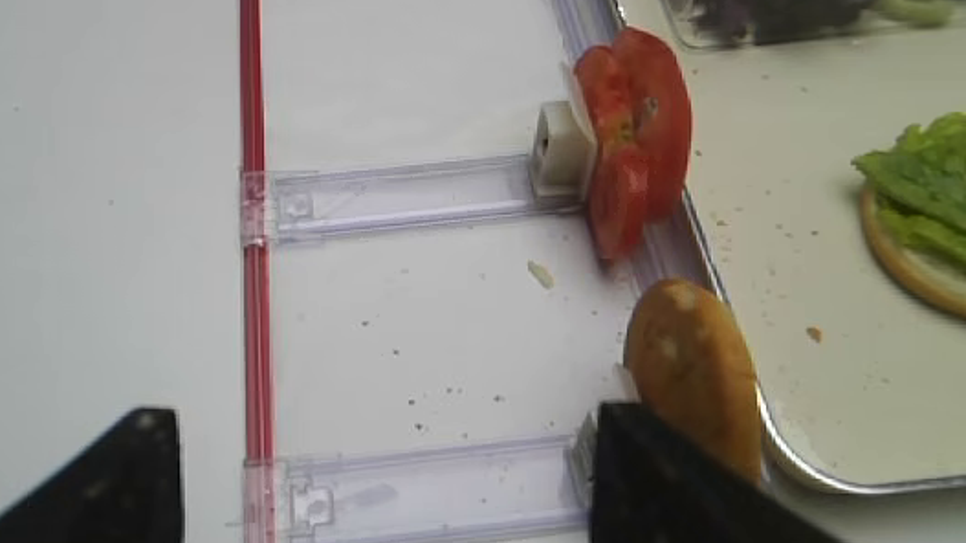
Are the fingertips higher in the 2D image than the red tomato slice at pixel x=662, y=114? No.
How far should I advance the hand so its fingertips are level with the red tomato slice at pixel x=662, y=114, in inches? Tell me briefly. 9.4 in ahead.
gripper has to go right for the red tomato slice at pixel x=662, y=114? Yes
